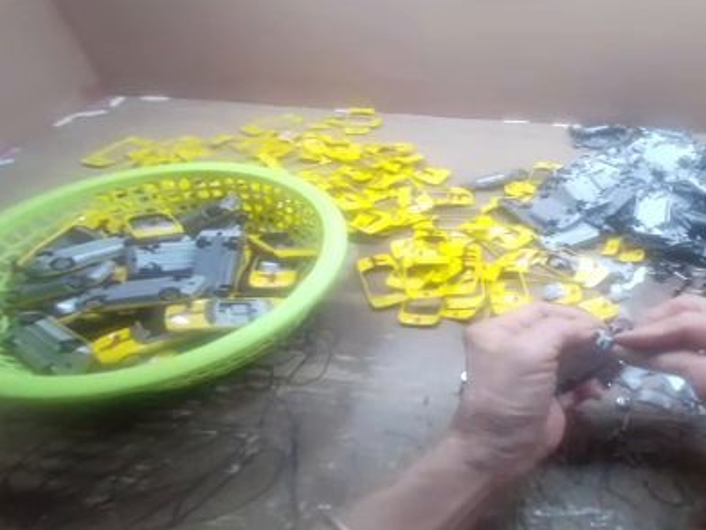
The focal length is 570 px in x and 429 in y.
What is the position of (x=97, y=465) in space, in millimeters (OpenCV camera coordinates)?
(-127, 139, 369)

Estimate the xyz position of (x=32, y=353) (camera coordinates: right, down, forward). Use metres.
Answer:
(-0.165, 0.061, 0.379)

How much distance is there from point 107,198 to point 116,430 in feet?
0.673

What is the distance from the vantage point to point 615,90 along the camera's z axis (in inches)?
21.90

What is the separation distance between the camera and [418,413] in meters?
0.353

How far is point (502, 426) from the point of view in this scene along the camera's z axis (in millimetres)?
251

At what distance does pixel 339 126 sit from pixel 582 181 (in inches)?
11.97

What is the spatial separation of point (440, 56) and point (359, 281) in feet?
1.189

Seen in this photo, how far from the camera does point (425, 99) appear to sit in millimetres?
643

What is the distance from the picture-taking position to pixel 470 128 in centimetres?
62.0

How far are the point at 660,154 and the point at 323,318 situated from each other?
336 mm

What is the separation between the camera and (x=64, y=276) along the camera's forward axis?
0.405 m

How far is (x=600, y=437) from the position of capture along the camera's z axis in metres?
0.314

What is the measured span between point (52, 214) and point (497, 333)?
322mm

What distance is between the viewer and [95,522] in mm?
343

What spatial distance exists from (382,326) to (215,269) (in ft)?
0.383

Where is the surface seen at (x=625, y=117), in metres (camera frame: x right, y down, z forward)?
(0.307, -0.224, 0.579)

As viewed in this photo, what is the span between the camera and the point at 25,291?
414mm

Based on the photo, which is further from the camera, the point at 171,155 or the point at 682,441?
the point at 171,155
